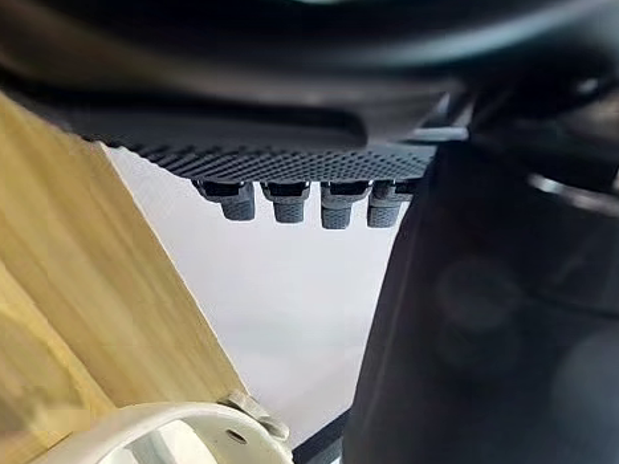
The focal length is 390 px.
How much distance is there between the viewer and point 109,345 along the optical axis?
0.547 feet

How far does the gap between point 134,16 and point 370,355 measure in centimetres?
6.1

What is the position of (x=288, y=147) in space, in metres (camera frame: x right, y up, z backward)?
(-0.004, 0.014, -0.068)

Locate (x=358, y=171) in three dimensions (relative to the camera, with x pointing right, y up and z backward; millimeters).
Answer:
(9, 11, -76)

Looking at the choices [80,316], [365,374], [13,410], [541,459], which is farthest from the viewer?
[80,316]

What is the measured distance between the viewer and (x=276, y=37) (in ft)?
0.165

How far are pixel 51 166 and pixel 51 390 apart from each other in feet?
0.278

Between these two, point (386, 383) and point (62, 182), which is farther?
point (62, 182)

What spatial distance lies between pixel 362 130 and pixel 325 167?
0.056ft

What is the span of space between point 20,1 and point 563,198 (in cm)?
6.5

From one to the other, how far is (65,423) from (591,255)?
176 millimetres

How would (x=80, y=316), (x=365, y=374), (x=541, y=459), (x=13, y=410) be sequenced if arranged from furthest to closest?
(x=80, y=316)
(x=13, y=410)
(x=365, y=374)
(x=541, y=459)

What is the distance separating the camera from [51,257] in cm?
15.4

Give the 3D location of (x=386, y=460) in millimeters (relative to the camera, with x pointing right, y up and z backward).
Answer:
(12, -36, -59)

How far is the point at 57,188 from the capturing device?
15.9 cm

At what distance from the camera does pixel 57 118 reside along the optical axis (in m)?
0.062

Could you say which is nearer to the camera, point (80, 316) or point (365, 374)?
point (365, 374)

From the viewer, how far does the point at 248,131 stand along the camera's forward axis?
0.212ft

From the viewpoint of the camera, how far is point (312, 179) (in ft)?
0.275

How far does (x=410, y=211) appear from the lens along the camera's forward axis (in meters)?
0.063

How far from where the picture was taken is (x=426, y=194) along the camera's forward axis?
0.194ft

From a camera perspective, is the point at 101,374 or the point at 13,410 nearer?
the point at 13,410
